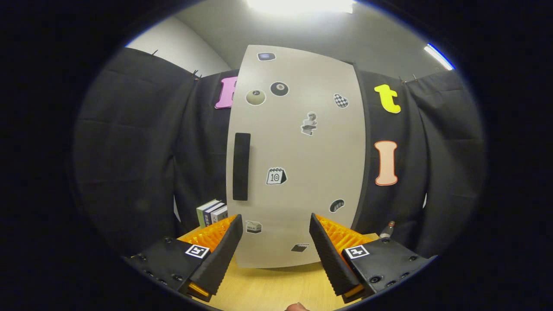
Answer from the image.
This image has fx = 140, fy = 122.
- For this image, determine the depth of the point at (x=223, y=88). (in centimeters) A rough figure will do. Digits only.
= 89
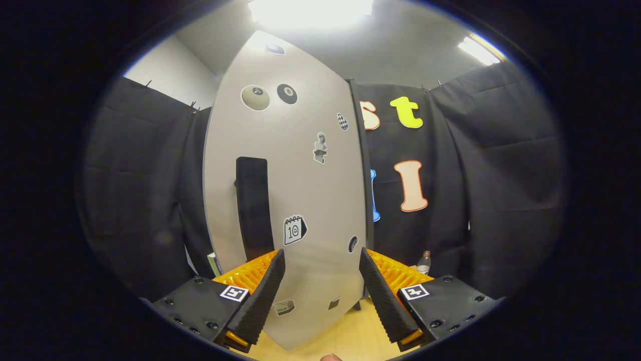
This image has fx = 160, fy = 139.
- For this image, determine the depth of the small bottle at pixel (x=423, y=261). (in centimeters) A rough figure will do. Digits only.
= 56
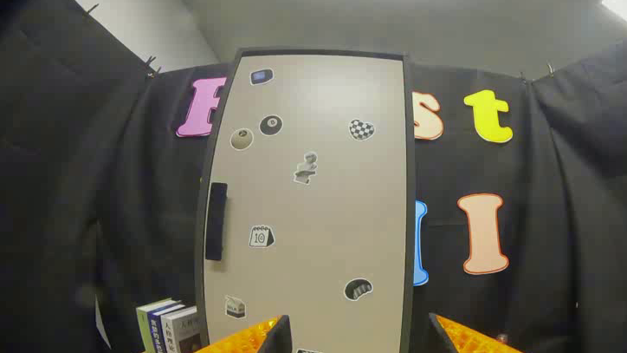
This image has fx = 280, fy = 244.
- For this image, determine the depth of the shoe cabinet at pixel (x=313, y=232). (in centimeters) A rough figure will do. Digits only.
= 46
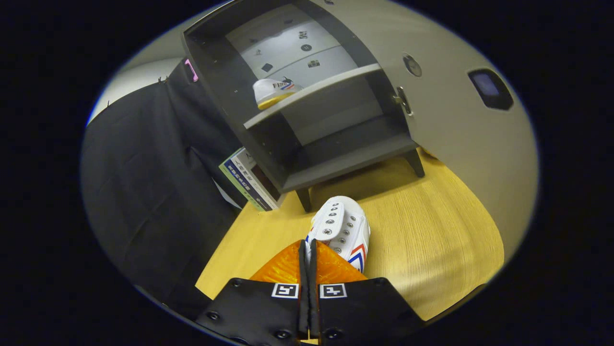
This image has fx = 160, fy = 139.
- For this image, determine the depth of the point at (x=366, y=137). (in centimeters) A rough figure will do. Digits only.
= 37
